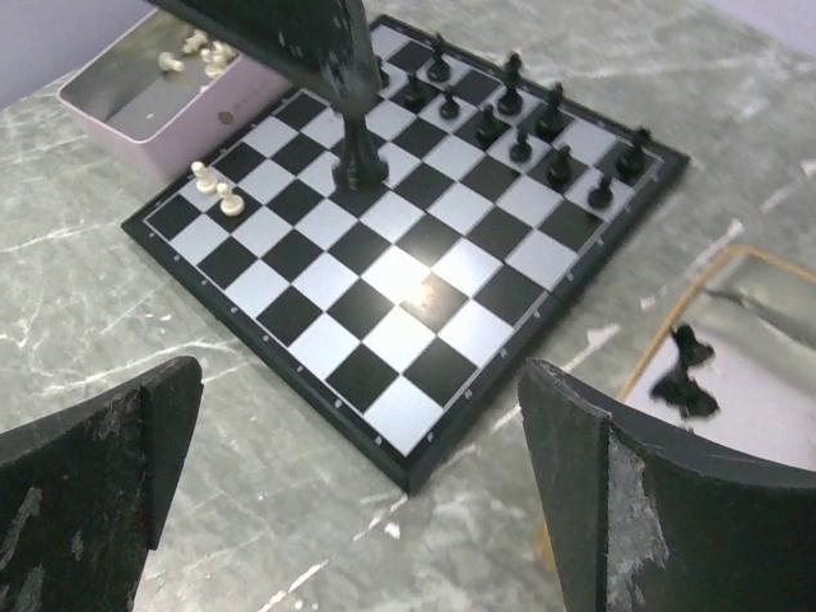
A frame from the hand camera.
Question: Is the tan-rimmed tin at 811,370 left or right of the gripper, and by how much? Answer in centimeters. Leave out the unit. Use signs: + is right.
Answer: +24.1

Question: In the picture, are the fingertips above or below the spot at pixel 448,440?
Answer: above

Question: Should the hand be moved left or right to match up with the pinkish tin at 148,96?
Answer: left

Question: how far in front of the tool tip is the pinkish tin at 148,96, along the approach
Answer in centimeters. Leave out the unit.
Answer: 37.2

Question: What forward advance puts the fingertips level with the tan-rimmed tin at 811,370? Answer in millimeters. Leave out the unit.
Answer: 84

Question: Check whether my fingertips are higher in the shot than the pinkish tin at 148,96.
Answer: no

